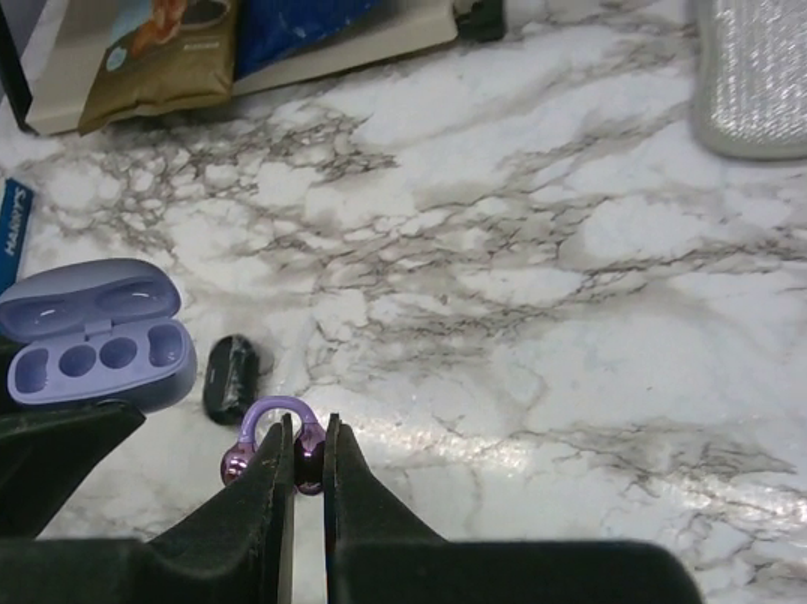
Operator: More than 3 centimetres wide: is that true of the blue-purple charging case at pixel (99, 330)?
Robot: Yes.
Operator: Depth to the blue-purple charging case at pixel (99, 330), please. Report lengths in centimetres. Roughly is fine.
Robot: Estimated at 21 centimetres.
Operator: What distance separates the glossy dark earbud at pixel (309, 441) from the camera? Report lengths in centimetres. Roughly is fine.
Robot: Close to 13 centimetres.
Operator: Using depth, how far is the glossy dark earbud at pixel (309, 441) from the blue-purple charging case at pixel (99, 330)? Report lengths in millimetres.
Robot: My estimate is 115 millimetres.
